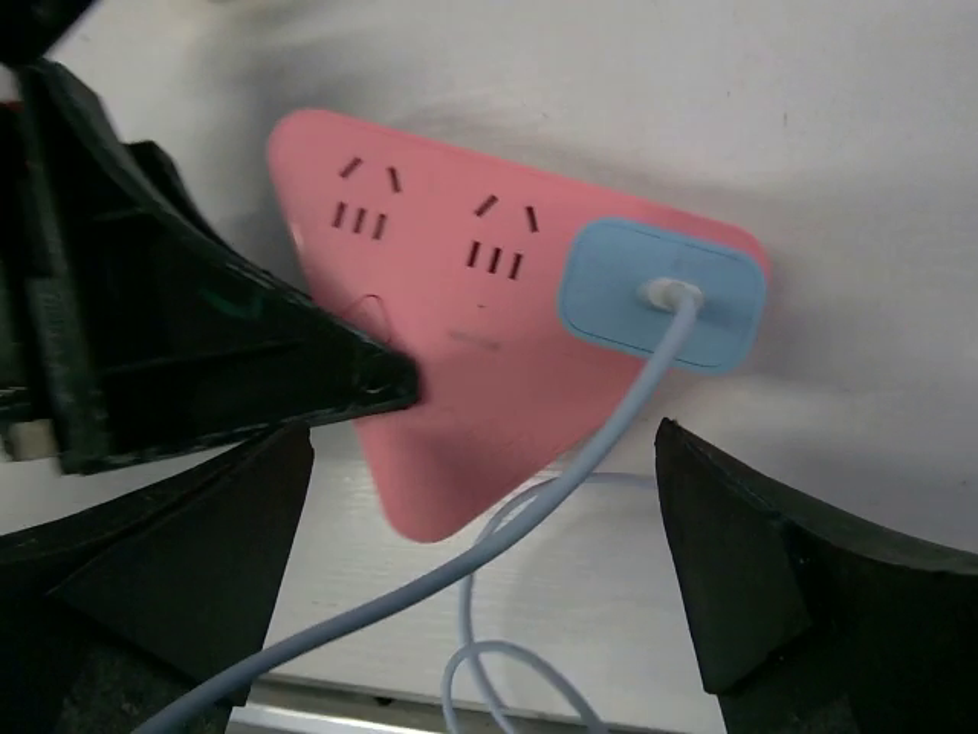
The gap from the gripper tips to the pink triangular power strip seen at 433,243 is around 6.4 cm.
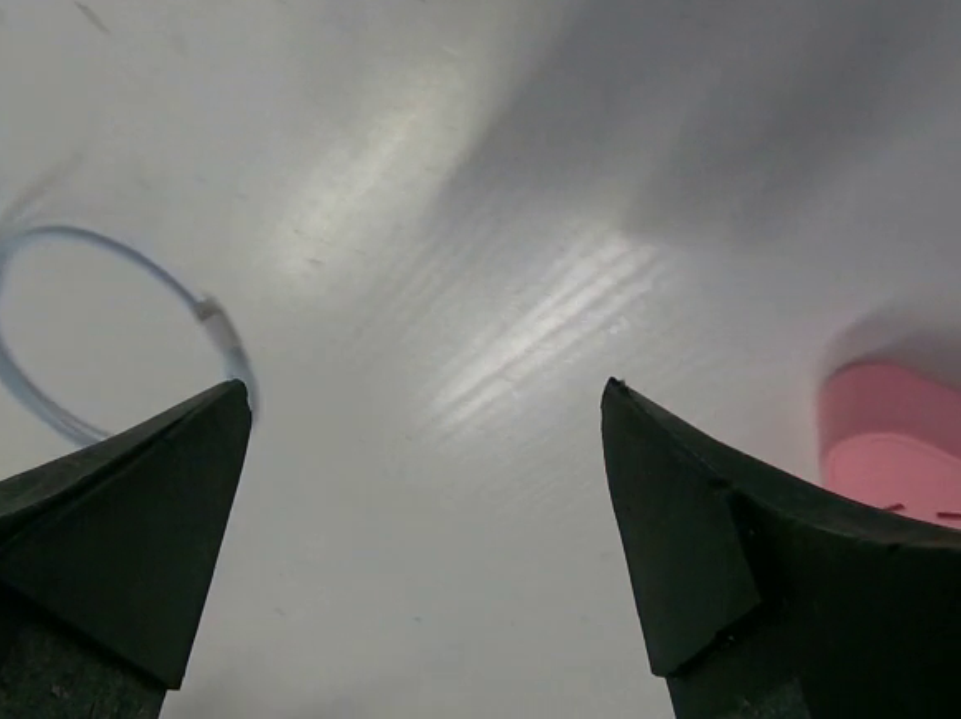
The gap from the gripper tips to the pink power strip seen at 889,422 is around 11.8 cm.
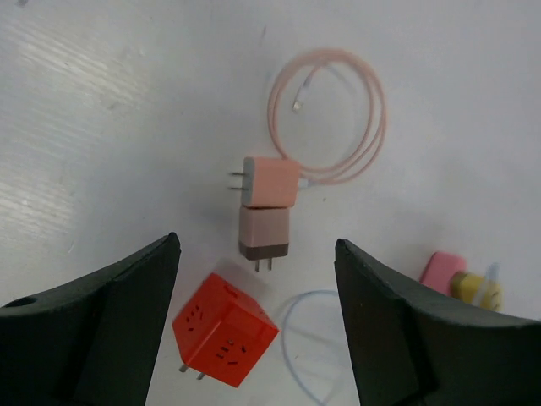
The gap from the gripper tips to the red cube socket adapter seen at 224,331 is around 13.6 cm.
